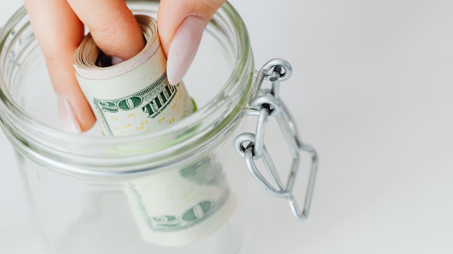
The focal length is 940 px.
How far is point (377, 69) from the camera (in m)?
0.366
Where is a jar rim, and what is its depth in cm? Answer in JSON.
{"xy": [54, 136], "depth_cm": 25.9}
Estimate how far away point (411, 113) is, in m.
0.349
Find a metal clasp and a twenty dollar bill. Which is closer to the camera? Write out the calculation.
Metal clasp: pixel (287, 128), depth ≈ 30.1 cm
Twenty dollar bill: pixel (146, 113), depth ≈ 26.8 cm
Depths: 26.8 < 30.1
Answer: twenty dollar bill
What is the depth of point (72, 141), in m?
0.257
